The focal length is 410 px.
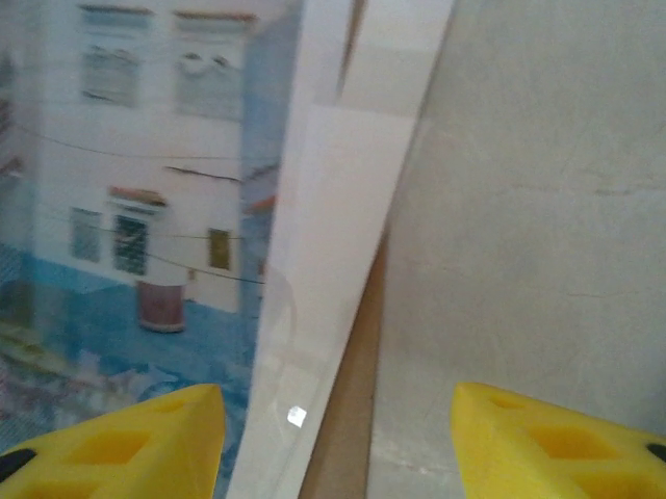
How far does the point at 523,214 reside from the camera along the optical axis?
0.110 m

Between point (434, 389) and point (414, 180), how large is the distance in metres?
0.062

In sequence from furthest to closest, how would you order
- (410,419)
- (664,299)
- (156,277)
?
(156,277)
(410,419)
(664,299)

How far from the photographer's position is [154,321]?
15.4 cm

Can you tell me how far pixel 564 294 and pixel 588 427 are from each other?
0.047 metres

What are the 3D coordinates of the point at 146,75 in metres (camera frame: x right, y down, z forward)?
(-0.068, -0.065, 0.151)

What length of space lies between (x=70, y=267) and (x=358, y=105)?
13.6 centimetres

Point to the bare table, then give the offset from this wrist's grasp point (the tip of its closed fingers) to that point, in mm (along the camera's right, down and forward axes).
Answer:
[541, 208], offset (55, -46, 16)

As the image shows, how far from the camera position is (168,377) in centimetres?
15.3

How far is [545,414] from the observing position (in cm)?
7.3

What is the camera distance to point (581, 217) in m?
0.105

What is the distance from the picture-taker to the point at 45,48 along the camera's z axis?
0.554 ft

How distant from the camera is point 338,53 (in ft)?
0.406

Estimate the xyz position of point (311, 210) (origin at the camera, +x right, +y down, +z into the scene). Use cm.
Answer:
(-0.5, -1.3, 12.9)

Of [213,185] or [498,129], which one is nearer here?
[498,129]

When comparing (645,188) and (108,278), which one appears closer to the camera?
(645,188)

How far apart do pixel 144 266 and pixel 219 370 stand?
0.161 feet

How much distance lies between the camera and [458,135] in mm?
115
